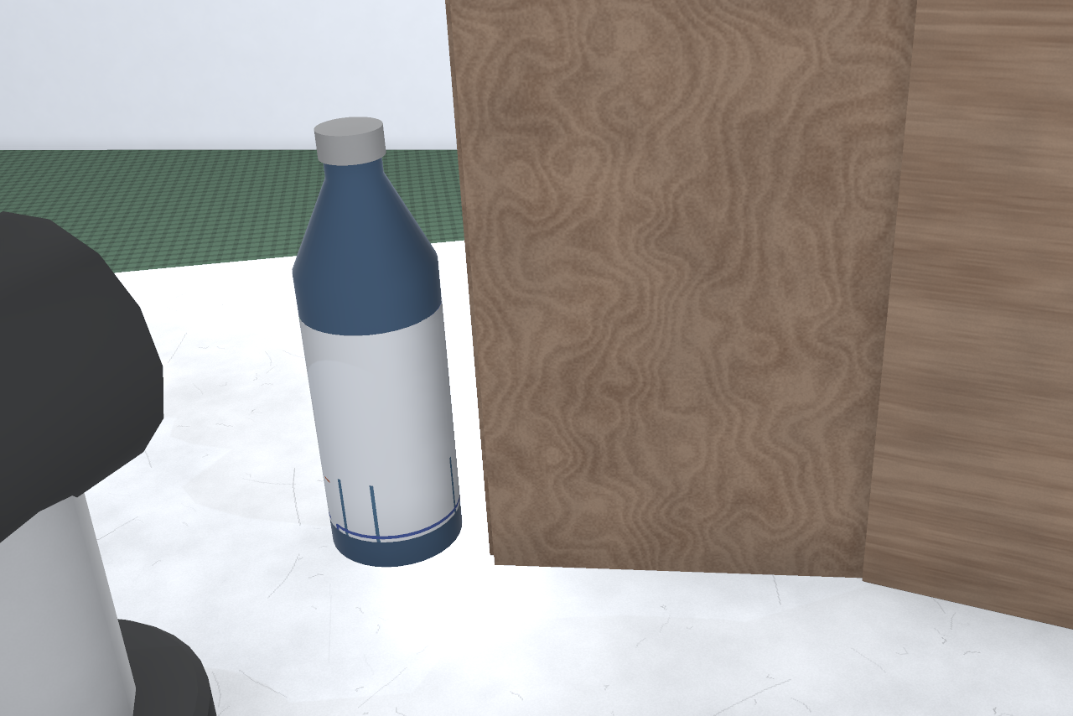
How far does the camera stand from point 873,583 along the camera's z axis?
21.60 inches

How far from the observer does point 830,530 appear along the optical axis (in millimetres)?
546

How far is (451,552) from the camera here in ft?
1.935

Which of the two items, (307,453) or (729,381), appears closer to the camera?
(729,381)

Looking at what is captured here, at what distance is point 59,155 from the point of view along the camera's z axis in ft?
12.114

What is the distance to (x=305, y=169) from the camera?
343.7cm

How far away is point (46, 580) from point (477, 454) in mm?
308

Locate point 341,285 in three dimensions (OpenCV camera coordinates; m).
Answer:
(-0.085, -0.032, 0.515)

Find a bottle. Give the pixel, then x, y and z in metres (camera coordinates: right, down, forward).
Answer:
(376, 358), at (-0.072, 0.000, 0.530)

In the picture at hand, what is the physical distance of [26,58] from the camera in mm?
3624

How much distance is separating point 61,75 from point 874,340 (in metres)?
3.623

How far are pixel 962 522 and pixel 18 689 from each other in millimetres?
381

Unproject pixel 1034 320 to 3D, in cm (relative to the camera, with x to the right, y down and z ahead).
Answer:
(19.5, -1.5, 46.3)

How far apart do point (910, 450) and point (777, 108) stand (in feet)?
0.528

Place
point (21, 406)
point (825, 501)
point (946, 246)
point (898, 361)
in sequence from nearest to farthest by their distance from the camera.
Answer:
point (21, 406)
point (946, 246)
point (898, 361)
point (825, 501)

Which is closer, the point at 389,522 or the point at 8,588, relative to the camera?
the point at 8,588

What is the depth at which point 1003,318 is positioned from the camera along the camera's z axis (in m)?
0.468

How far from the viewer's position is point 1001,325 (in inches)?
18.48
